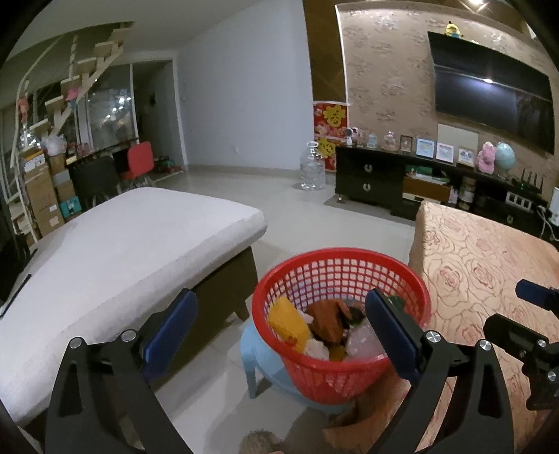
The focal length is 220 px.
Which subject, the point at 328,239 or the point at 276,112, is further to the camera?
the point at 276,112

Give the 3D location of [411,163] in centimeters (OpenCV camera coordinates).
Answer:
(88.2, -42.9, 121.6)

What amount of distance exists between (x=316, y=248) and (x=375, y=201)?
650 millimetres

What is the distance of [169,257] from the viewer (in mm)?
386

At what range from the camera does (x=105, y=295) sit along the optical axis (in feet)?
0.906

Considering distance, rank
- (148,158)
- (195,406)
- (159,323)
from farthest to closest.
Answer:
1. (148,158)
2. (195,406)
3. (159,323)

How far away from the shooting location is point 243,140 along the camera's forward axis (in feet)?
8.224

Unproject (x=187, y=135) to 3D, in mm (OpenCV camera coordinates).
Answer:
(-1509, -1516, 3117)

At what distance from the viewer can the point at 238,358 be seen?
59.1 centimetres

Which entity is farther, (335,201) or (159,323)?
(335,201)

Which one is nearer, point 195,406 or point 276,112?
point 195,406

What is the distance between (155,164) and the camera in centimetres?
360.6

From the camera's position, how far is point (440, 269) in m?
0.329

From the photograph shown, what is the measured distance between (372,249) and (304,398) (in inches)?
37.52

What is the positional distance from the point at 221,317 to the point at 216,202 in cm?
32.9

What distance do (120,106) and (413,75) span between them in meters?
3.664

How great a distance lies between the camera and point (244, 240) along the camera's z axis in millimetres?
527

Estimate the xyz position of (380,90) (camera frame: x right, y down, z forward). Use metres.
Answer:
(0.837, -1.143, 1.406)

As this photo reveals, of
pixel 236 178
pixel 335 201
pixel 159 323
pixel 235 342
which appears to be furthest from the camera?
pixel 236 178

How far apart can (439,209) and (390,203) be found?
0.876 metres

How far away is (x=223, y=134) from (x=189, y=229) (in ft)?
8.395

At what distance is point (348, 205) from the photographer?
1581mm

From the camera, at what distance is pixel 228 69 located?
2136mm
